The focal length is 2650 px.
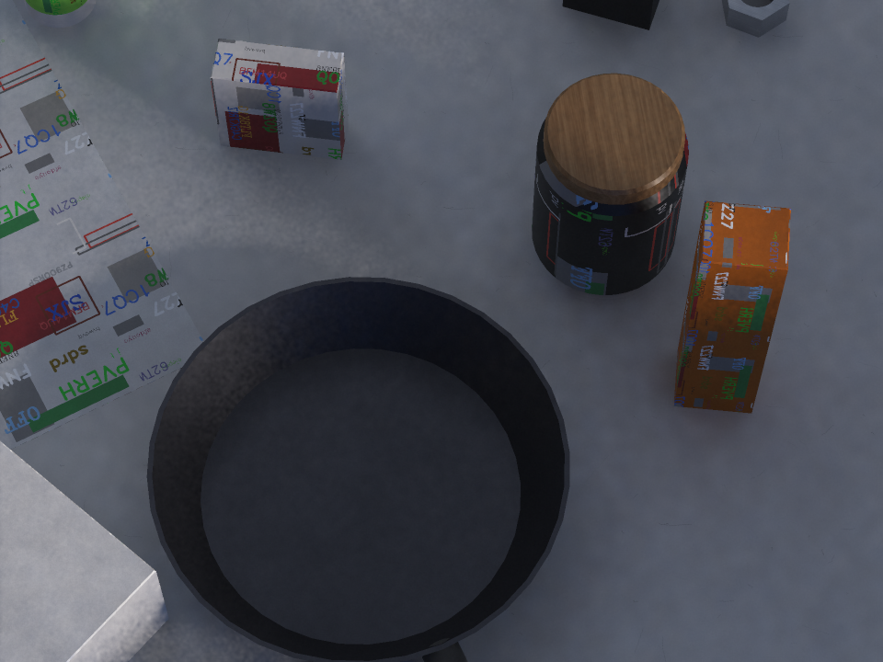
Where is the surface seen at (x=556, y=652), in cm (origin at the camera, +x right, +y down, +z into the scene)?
(6.5, 18.2, 149.7)

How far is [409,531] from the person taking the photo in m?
1.525

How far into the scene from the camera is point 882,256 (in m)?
1.608

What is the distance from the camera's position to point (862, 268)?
160.5 centimetres

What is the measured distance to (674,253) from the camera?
160.9 cm

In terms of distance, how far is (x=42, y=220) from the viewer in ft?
5.313

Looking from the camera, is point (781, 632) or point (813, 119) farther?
point (813, 119)

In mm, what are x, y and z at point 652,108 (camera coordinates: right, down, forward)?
(120, -127, 1509)

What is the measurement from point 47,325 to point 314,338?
162mm

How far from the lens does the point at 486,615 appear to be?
1.463 metres

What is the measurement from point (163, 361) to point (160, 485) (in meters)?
0.104

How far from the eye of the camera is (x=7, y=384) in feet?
5.153

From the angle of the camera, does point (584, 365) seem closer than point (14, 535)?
No

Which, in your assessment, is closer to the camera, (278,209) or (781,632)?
(781,632)

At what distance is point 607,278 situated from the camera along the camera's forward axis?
1.570 m

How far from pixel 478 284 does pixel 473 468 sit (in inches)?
4.83

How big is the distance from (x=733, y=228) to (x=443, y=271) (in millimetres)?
251

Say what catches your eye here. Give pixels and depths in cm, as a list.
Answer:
- jar (609, 184): 148.7 cm
